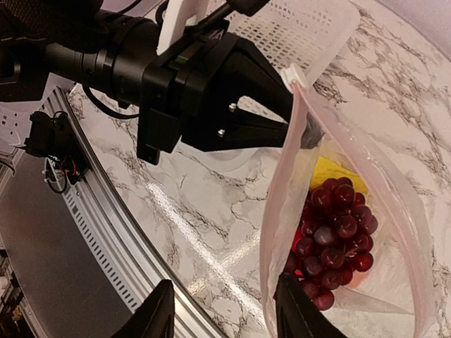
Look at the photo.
What is the current distance between the fingertips and the bag seen at (397, 286)? [millimeters] 387 mm
